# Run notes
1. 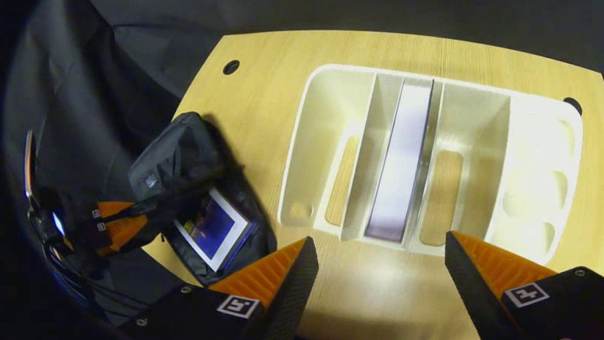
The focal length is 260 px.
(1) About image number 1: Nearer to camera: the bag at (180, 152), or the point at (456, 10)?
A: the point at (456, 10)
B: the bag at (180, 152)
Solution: A
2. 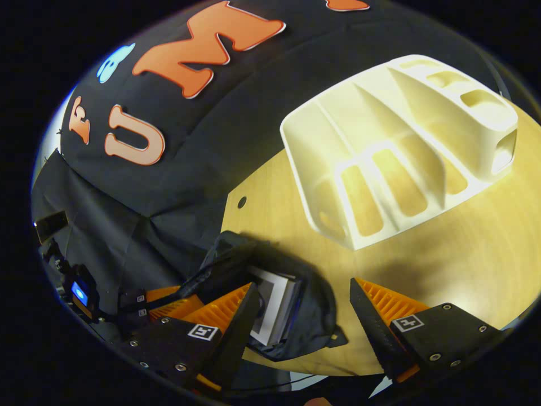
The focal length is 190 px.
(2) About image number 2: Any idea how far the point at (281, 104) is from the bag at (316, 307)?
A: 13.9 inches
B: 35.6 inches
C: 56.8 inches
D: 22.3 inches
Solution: D
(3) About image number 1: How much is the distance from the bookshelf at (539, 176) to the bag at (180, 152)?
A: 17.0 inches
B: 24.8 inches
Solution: B
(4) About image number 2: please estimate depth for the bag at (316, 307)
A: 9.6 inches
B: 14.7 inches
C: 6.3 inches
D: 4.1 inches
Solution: A
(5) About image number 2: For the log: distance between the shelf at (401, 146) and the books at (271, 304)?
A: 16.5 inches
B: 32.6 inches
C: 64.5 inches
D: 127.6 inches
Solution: A
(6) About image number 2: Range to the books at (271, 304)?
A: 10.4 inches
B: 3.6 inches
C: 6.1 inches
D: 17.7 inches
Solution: A
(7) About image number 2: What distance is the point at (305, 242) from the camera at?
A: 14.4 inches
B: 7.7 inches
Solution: A
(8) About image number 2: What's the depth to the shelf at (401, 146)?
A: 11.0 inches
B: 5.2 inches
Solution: A
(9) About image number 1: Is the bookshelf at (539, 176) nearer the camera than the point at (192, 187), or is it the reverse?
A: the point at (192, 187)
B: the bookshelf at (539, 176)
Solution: B
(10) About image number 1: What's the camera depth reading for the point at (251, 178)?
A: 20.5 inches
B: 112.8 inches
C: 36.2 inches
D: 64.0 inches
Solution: A
